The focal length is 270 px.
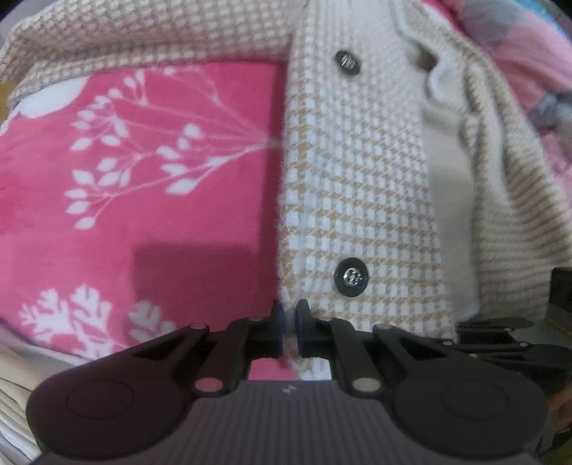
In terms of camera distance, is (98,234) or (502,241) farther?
(502,241)

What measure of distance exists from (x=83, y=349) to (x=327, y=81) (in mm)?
248

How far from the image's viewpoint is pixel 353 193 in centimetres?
15.9

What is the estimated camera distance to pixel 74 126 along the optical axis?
5.44 inches

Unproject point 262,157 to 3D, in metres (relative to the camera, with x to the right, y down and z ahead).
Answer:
(-0.019, -0.060, 0.180)

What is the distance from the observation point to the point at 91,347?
5.26 inches

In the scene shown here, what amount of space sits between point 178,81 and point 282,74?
0.283 ft

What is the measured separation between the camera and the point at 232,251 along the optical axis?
0.170 m

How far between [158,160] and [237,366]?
14.8 centimetres

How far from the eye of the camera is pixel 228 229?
0.559ft

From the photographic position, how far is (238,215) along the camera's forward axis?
0.173m

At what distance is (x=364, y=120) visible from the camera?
0.169 metres

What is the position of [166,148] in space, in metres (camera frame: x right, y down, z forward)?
(-0.084, -0.065, 0.161)

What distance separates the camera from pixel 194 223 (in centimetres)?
16.4

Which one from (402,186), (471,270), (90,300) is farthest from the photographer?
(471,270)

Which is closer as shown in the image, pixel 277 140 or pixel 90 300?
pixel 90 300

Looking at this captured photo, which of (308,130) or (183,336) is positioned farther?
(308,130)

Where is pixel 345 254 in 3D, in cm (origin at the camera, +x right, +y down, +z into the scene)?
(3.3, 0.7, 15.1)

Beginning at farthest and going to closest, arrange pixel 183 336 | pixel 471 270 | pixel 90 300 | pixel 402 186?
1. pixel 471 270
2. pixel 402 186
3. pixel 90 300
4. pixel 183 336

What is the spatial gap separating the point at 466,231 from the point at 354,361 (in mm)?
234

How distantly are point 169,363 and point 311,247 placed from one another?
0.097 m

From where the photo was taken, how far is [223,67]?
0.178m

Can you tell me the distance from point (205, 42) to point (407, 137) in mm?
180
